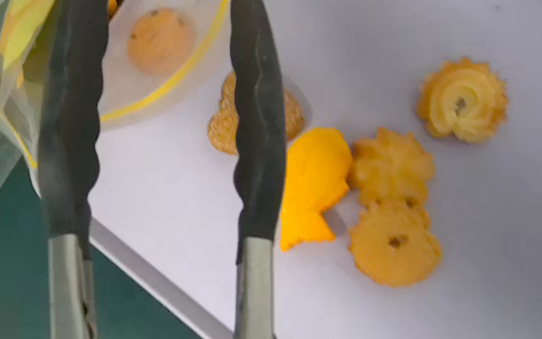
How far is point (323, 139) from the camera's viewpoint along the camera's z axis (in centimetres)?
24.9

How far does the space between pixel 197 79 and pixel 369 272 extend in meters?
0.146

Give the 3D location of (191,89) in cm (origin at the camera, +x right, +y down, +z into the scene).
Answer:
(-5.1, -4.5, 28.1)

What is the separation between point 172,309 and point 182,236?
0.040 meters

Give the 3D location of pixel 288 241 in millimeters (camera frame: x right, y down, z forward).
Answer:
(8, 37, 245)

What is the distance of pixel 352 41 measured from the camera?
0.939 feet

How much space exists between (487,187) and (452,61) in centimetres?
6.6

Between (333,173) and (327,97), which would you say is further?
(327,97)

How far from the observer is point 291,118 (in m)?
0.266

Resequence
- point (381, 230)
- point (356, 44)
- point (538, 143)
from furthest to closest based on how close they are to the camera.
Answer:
point (356, 44), point (538, 143), point (381, 230)

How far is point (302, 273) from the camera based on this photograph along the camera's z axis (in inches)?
9.71

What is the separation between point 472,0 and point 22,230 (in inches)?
11.37

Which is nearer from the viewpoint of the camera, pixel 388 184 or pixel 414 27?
pixel 388 184

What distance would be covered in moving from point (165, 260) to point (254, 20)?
16.5cm

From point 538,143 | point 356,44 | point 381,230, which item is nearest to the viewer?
point 381,230

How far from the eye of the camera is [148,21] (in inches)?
11.39

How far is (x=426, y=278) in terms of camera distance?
0.799 feet

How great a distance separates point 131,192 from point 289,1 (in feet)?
0.471

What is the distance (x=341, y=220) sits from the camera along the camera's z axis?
0.255 m

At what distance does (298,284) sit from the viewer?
9.65 inches

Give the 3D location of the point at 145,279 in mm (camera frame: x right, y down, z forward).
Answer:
(-73, 60, 246)

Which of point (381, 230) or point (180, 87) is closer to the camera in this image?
point (381, 230)

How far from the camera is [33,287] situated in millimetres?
247
